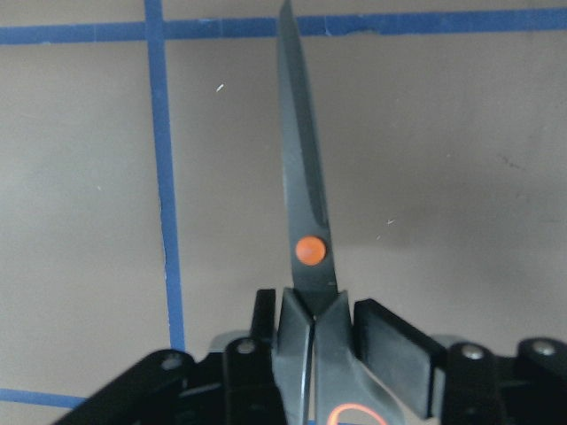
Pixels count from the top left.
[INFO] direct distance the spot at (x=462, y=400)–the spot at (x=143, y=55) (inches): 9
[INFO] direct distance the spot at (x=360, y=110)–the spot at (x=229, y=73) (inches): 3
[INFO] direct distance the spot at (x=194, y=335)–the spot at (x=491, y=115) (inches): 8
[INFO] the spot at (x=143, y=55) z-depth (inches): 9
